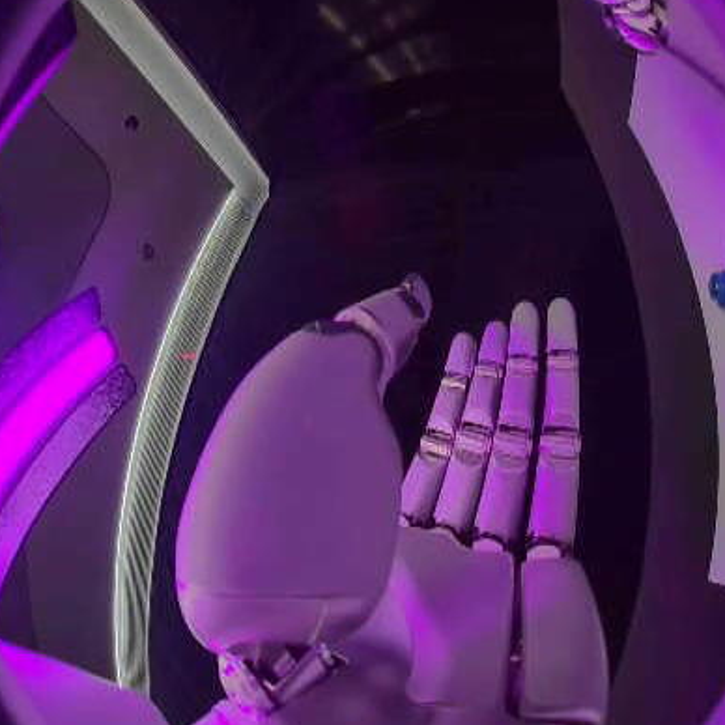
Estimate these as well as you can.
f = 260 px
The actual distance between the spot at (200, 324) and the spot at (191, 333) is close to 0.08 m.
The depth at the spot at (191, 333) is 1.51 m.
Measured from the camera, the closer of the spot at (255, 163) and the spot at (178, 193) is the spot at (178, 193).
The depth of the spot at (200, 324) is 1.54 m.
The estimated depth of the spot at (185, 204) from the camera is 1.43 m.
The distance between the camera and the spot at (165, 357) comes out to 1.42 m.
